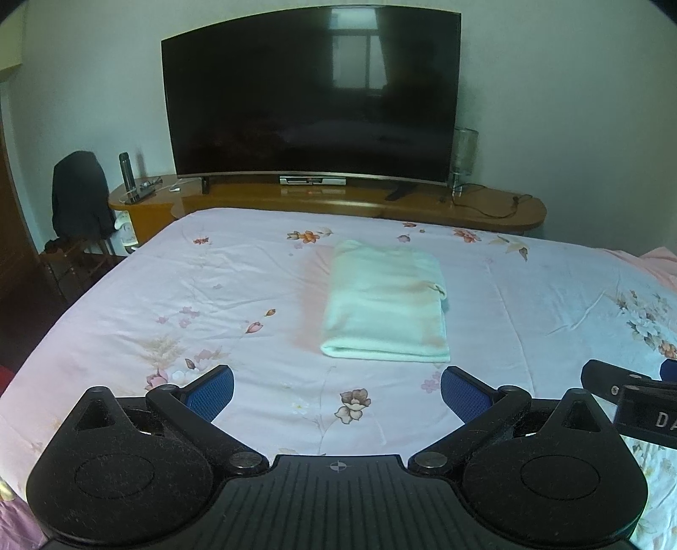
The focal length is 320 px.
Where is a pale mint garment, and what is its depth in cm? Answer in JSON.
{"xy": [386, 292], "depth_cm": 50.7}
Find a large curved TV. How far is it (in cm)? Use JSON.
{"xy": [346, 90], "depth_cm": 98.7}
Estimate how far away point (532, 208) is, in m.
1.163
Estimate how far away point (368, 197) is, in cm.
114.9
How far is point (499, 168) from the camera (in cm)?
125.5
